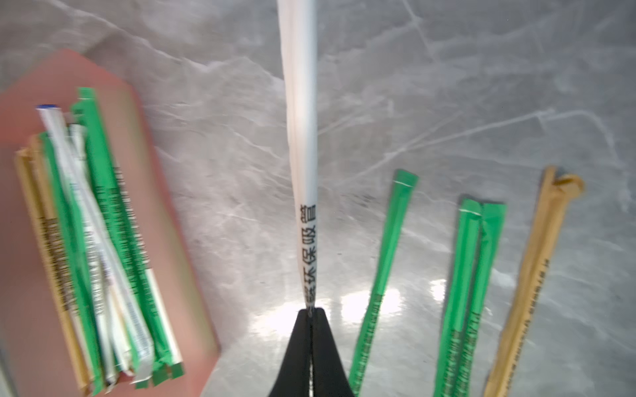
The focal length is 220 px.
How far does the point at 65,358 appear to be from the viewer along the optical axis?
22.8cm

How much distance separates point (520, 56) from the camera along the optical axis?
0.135m

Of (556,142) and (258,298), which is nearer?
(556,142)

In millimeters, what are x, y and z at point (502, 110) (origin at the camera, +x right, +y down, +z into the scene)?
(119, -49, 139)

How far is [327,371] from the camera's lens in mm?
63

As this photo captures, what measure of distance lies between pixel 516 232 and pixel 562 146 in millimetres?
54

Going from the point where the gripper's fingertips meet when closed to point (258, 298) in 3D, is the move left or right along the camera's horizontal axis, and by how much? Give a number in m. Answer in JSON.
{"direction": "left", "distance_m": 0.045}

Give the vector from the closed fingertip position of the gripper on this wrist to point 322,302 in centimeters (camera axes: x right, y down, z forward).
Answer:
(0.8, 2.7, 7.8)

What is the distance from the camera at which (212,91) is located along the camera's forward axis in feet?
0.595

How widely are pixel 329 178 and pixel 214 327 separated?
15.9 cm

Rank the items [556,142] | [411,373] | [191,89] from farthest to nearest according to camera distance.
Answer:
[191,89]
[411,373]
[556,142]

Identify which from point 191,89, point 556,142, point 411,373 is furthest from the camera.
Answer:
point 191,89

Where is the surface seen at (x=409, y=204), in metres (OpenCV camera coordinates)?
(0.068, 0.006, 0.154)

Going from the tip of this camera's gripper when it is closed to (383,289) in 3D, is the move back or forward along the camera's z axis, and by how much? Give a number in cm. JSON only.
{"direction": "forward", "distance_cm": 6.7}

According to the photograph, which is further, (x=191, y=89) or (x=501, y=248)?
(x=191, y=89)

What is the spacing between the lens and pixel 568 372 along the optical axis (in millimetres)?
141

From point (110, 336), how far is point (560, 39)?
40.6 centimetres

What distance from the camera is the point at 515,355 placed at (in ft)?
0.481

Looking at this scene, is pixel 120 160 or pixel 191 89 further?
pixel 191 89

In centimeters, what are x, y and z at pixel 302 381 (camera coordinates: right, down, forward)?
(-0.2, 4.7, 6.0)

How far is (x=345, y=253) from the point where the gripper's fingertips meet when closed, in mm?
76

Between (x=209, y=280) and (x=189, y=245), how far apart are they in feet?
0.110

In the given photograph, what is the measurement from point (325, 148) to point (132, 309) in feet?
0.686

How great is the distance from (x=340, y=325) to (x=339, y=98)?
0.159 meters

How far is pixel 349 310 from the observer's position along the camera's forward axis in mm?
169

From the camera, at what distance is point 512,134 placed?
138mm

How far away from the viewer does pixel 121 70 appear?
200 millimetres
